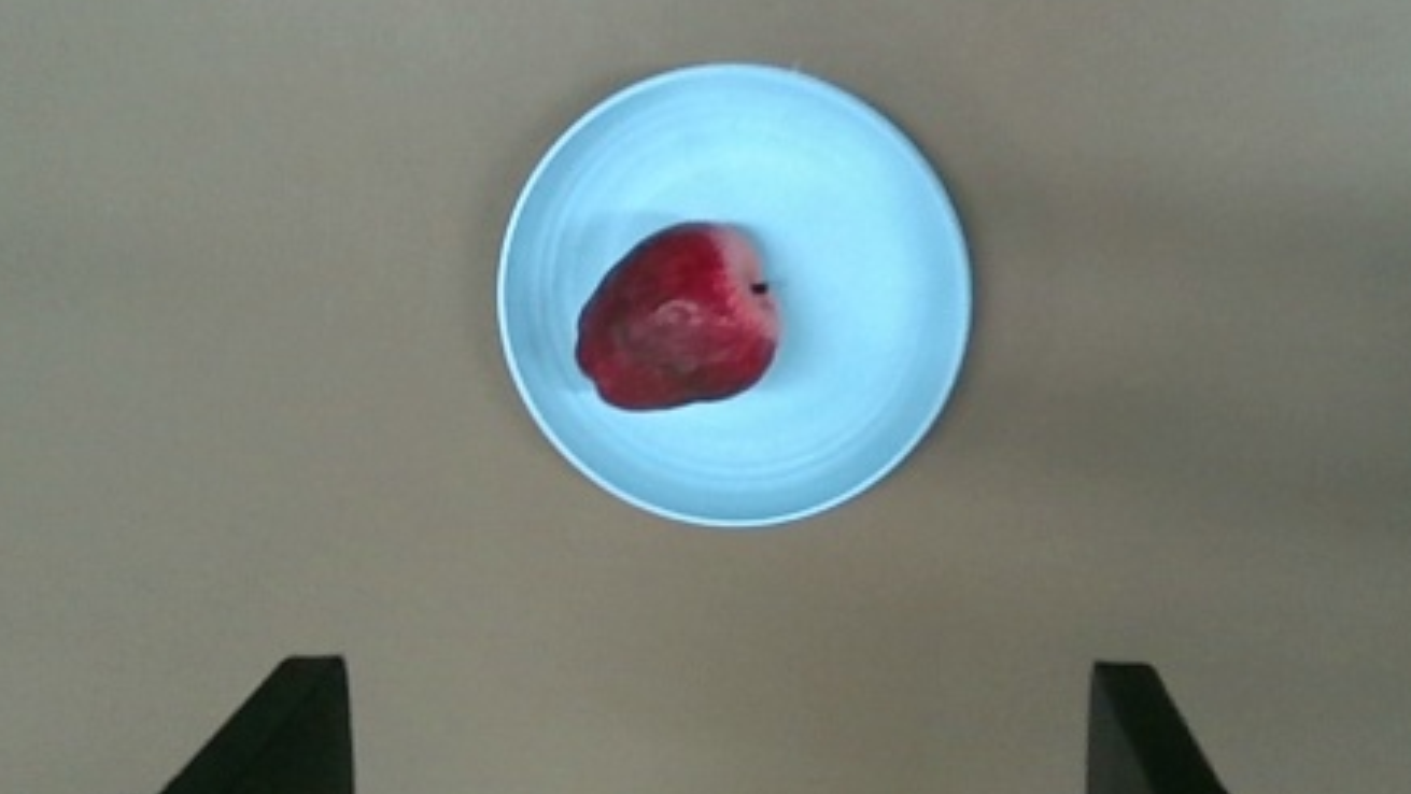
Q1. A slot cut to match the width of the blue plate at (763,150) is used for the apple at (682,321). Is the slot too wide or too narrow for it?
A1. too wide

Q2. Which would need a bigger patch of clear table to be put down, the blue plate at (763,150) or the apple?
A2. the blue plate

